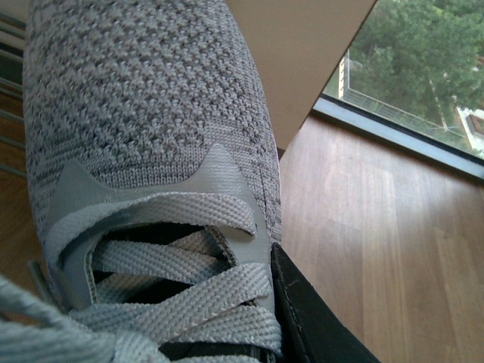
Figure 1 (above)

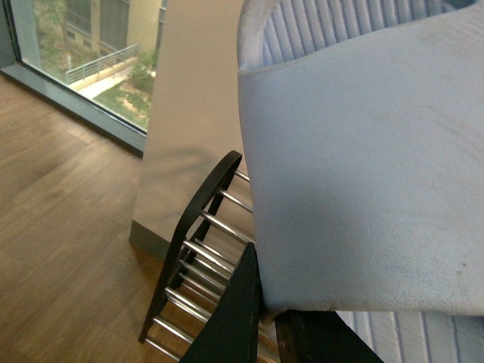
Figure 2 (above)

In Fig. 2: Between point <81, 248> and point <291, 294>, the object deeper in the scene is point <81, 248>.
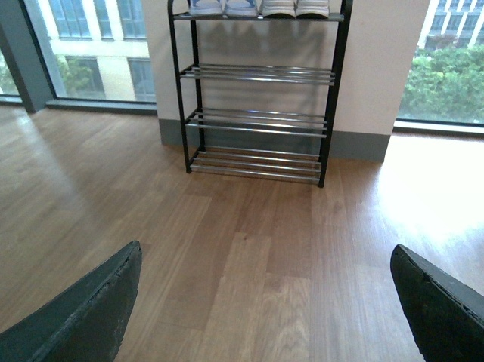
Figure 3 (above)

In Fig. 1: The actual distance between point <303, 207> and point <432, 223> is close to 43 centimeters.
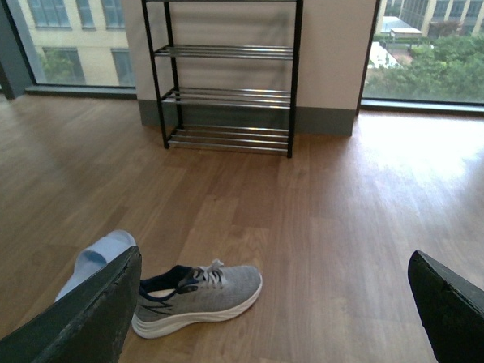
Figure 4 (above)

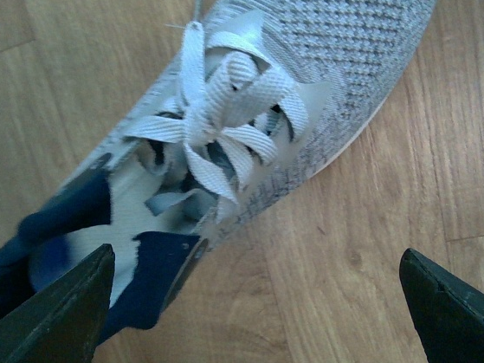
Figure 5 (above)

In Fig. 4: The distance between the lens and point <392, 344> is 57 centimeters.
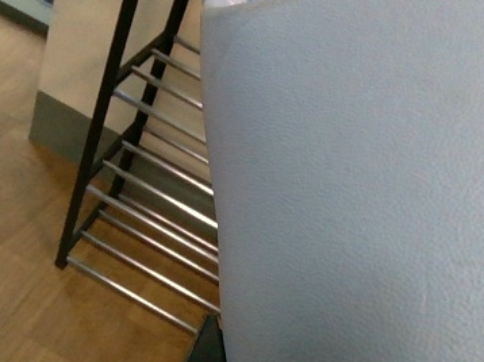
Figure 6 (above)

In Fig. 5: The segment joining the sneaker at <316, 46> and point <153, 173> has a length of 8 centimeters.
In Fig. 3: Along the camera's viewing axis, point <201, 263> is 76 centimeters out.
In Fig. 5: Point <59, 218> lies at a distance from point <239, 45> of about 8 centimeters.
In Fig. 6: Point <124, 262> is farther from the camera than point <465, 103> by 73 centimeters.
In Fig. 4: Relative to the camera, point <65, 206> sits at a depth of 92 centimeters.
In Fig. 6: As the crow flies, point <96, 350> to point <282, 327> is 67 centimeters.
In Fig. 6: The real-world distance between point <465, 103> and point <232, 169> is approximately 3 centimeters.
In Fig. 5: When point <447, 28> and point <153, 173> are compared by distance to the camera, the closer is point <153, 173>.
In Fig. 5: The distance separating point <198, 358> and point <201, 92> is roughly 21 centimeters.
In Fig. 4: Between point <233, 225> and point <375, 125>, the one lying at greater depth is point <375, 125>.
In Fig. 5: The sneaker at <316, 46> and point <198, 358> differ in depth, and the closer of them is the sneaker at <316, 46>.
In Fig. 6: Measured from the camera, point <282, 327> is 7 centimeters away.
